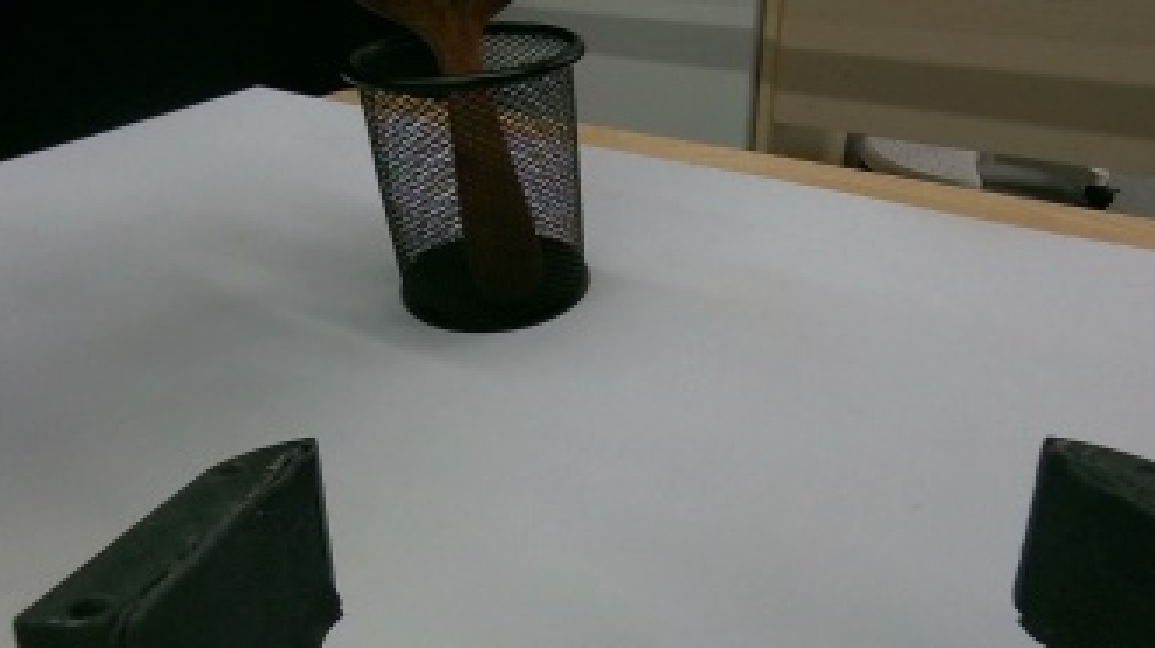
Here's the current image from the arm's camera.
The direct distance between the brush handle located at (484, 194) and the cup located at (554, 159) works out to three centimetres.
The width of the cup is eight centimetres.
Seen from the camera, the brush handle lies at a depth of twenty-eight centimetres.
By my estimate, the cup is twenty-nine centimetres from the camera.
